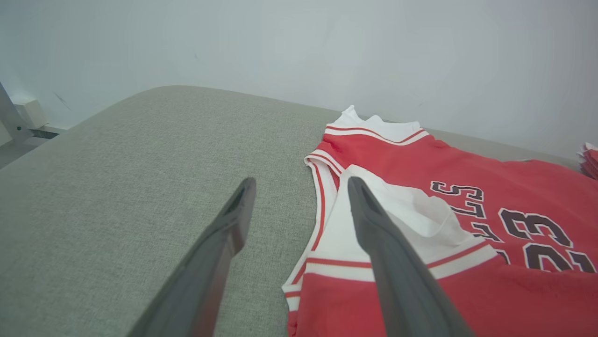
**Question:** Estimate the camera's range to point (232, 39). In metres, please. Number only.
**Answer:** 0.529

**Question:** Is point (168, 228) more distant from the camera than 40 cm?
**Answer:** No

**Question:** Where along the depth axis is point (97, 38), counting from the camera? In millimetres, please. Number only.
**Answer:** 540

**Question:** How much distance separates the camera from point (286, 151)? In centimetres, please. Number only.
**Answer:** 28.2

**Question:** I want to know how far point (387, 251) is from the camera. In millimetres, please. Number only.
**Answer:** 72

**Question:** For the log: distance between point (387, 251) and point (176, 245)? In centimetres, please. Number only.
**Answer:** 16.6

